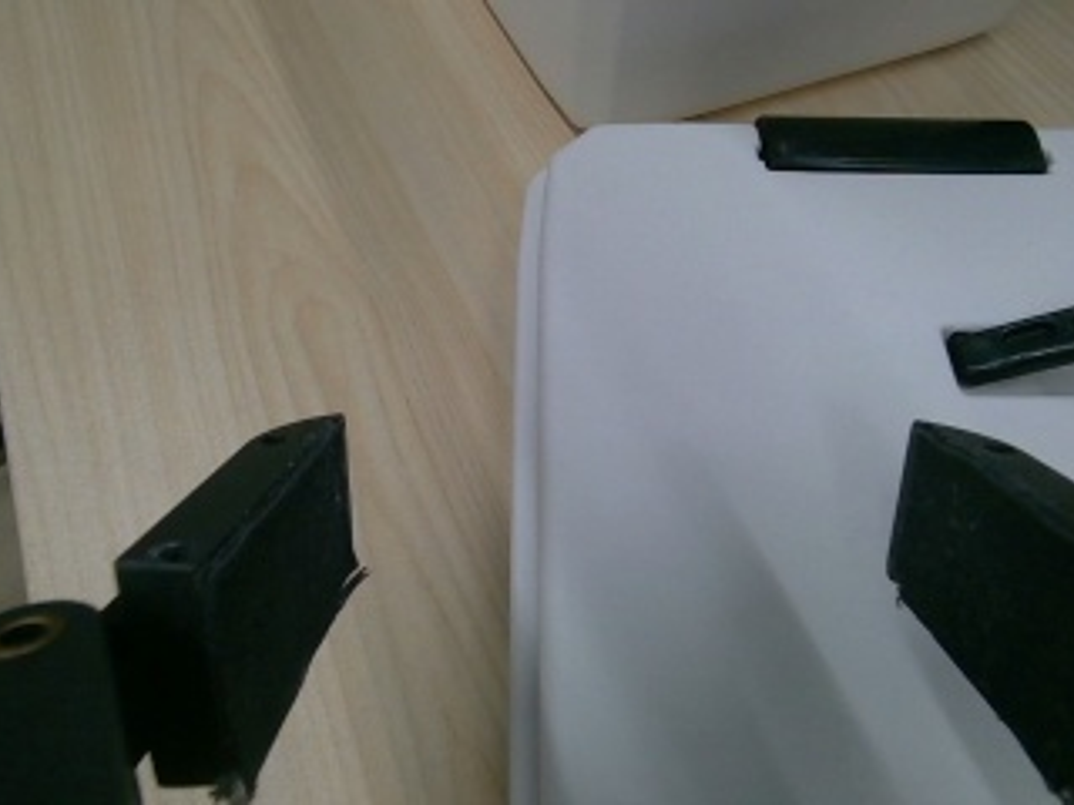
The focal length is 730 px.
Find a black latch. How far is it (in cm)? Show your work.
Pixel: (897, 145)
Edge pixels: (760, 145), (1038, 145)
Apparent span = 1038 - 760 = 278 px
Actual span ≈ 6.8 cm
Distance = focal length × actual span / apparent span = 730 × 6.8 / 278 = 17.9 cm
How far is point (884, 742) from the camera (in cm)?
11.2
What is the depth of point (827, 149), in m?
0.171
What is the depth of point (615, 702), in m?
0.114
